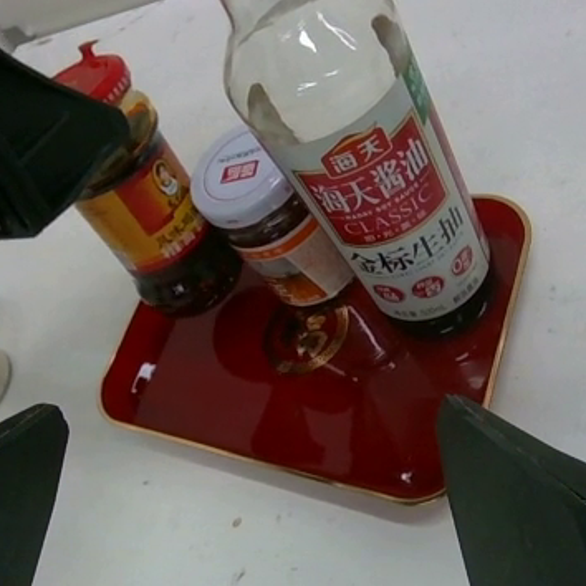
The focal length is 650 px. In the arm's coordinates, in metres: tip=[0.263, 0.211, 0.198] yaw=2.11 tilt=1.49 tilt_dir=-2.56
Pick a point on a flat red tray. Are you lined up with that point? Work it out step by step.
Flat red tray: at (219, 383)
Spot straight below the gripper: (459, 583)
Offset right in the image ≈ -0.120 m
Offset up in the image ≈ 0.128 m
Image right, in the arm's axes = (cos(yaw), sin(yaw)) = (cos(2.11), sin(2.11)) = (-0.513, 0.858)
Image up, in the arm's axes = (-sin(yaw), cos(yaw)) = (-0.858, -0.513)
Move = offset right * image right + offset up * image up = -0.120 * (-0.513, 0.858) + 0.128 * (-0.858, -0.513) = (-0.048, -0.169) m
Target = tip + move = (0.263, 0.211) + (-0.048, -0.169) = (0.215, 0.042) m
Distance to move = sqrt((-0.048)^2 + (-0.169)^2) = 0.176 m
Lined up (within 0.02 m)? 0.176 >= 0.02, so no
